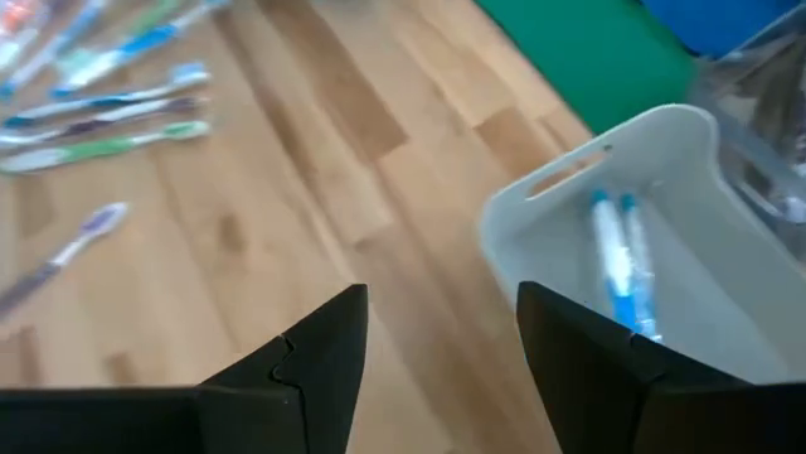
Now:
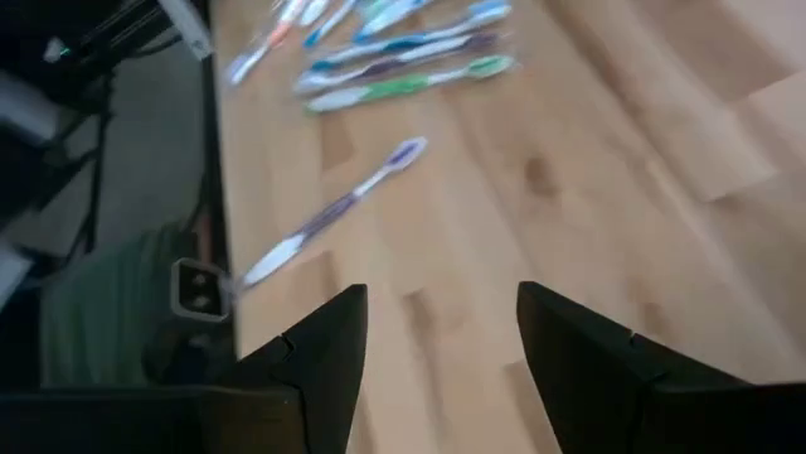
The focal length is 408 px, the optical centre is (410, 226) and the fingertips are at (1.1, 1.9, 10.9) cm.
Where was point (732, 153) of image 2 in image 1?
[368, 205]
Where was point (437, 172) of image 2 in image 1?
[140, 234]
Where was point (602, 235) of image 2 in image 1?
[278, 281]
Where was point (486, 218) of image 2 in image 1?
[185, 276]
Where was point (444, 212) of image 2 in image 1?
[145, 273]
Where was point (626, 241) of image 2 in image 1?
[295, 284]
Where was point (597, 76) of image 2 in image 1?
[279, 140]
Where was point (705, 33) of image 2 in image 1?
[357, 105]
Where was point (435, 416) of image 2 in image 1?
out of view
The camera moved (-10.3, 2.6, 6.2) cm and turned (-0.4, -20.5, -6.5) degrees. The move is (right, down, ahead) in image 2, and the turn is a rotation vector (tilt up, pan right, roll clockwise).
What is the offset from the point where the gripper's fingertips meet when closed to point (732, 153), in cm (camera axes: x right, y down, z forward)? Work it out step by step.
Match in image 1: (368, 205)
Lens distortion: small
With the camera's turn undone = (368, 205) rotated by (0.4, 20.5, 6.5) degrees = (519, 205)
Parallax in x = 519 − 732 = -213 px
Pixels from centre = 519 − 410 = 109 px
Depth = (focal length × move right − pixels from centre × move ahead) / parallax = (408 × (-10.3) − 109 × 6.2) / (-213) = (-4202.4 − 675.8) / (-213) = -4878.2 / (-213) = 22.9 cm
Right of the camera ≈ 18.3 cm
Down from the camera ≈ -4.2 cm
Offset = (right, down, depth) − fingertips = (18.3, -4.2, 22.9) − (1.1, 1.9, 10.9) = (17.2, -6.1, 12.0) cm
Between the fingers? no
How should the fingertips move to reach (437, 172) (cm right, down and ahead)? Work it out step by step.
Match in image 1: (140, 234)
Lens distortion: small
With the camera's turn undone = (140, 234) rotated by (0.4, 20.5, 6.5) degrees = (316, 212)
Parallax in x = 316 − 437 = -121 px
Pixels from centre = 316 − 410 = -94 px
Depth = (focal length × move right − pixels from centre × move ahead) / parallax = (408 × (-10.3) − (-94) × 6.2) / (-121) = (-4202.4 − (-582.8)) / (-121) = -3619.6 / (-121) = 29.9 cm
Right of the camera = (x − centre x) × depth / focal length = (437 − 410) × 29.9 / 408 = 2.0 cm
Down from the camera = (y − centre y) × depth / focal length = (172 − 226) × 29.9 / 408 = -4.0 cm
Offset = (right, down, depth) − fingertips = (2.0, -4.0, 29.9) − (1.1, 1.9, 10.9) = (0.9, -5.9, 19.0) cm
Between the fingers? no
